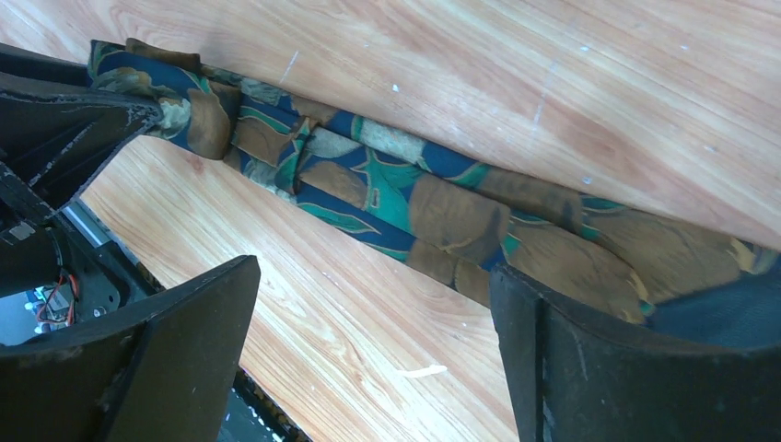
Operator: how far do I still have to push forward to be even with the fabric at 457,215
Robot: approx. 1.7 inches
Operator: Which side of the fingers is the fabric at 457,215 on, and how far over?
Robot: 1.6 inches to the right
